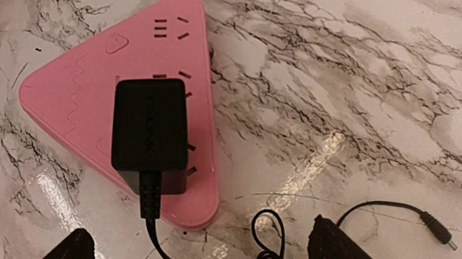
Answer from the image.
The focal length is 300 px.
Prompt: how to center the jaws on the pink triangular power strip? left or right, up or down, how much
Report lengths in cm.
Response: left by 7.2 / up by 1.7

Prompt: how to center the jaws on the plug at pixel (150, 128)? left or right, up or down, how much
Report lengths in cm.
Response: left by 1.6 / up by 3.2

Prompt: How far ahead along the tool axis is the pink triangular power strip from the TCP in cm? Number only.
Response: 8.1

